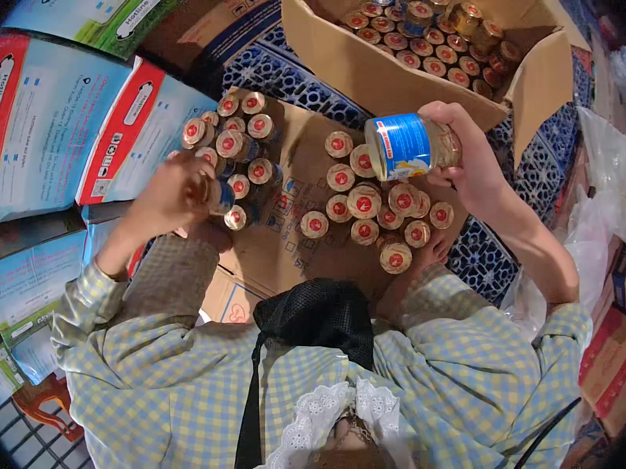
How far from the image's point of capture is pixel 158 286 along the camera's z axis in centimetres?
28.8

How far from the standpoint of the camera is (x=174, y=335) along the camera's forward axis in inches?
9.09

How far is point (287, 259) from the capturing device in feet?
1.673

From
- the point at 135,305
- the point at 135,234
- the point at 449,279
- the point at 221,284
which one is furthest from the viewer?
the point at 221,284

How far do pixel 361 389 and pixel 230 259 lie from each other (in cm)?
42.4

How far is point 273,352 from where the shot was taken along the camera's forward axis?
29.8 cm

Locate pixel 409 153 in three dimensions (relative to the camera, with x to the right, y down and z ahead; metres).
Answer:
(0.068, -0.058, 0.154)

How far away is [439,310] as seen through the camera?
300mm

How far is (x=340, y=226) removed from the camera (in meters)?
0.486

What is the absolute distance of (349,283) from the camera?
32.7cm

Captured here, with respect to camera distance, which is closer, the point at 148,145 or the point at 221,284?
the point at 148,145

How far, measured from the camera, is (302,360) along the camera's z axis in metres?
0.292

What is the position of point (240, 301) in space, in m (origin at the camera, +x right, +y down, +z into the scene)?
(-0.173, 0.159, 0.543)

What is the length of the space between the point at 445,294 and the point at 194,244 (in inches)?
16.91

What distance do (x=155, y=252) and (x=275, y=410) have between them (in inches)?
13.43

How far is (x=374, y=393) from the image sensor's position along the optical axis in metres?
0.184

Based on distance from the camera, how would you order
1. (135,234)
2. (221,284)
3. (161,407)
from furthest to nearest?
(221,284)
(135,234)
(161,407)

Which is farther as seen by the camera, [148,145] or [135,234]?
[148,145]

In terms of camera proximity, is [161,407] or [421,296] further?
[421,296]

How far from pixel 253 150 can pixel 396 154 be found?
31.2 centimetres

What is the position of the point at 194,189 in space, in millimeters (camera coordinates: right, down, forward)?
(-151, -58, 277)

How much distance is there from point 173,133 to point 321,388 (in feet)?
1.672

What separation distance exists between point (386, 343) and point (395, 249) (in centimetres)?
13.4
